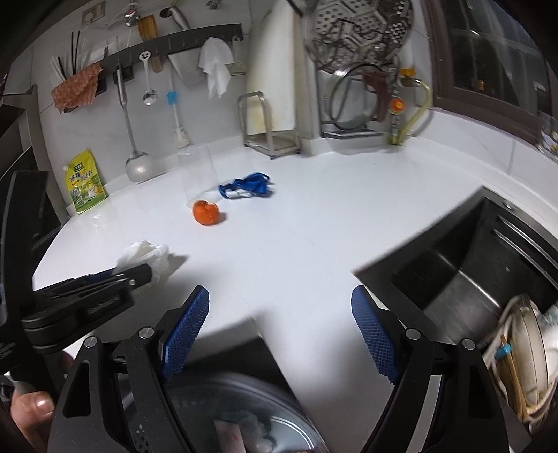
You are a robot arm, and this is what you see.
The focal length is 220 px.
Of the point at x=205, y=232 and the point at x=392, y=132, the camera is farther from the point at x=392, y=132.
For the point at x=123, y=246 versus the point at x=379, y=231, the deeper object is the point at x=123, y=246.
Measured from the camera, the point at x=320, y=63 is 34.6 centimeters away.
The depth of the point at x=391, y=171 is 37.2 centimeters.
The point at x=358, y=105 is at a depth of 40.6 centimeters.
The direct distance between the point at x=358, y=105 and the point at x=379, y=231 works out to 35.7 centimeters.
